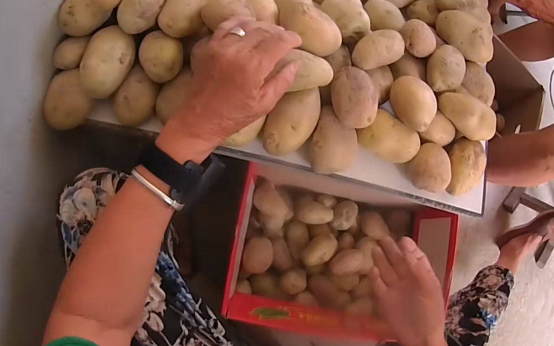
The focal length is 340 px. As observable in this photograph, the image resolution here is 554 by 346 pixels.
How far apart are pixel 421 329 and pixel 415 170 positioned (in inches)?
7.11

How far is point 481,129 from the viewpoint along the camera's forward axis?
36.6 centimetres

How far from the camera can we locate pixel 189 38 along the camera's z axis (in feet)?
1.138

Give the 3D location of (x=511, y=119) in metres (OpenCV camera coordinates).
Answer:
(0.638, -0.164, 0.773)

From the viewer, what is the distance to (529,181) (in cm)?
49.6

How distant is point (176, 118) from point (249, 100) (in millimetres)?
66

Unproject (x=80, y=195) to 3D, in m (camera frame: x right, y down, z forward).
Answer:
(-0.187, 0.018, 0.286)

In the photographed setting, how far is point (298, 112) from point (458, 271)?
0.747 meters

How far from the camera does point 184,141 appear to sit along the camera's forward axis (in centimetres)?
28.0

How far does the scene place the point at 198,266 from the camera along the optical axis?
2.312 ft

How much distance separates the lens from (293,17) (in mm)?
329

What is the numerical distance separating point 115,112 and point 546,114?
92.6cm

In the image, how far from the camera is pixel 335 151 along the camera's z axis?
14.14 inches

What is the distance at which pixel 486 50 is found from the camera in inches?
14.94

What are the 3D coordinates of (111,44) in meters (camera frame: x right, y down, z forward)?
(-0.177, -0.141, 0.318)

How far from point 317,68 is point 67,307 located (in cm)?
31.9

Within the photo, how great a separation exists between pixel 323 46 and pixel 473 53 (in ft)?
0.709

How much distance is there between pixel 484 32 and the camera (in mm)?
376
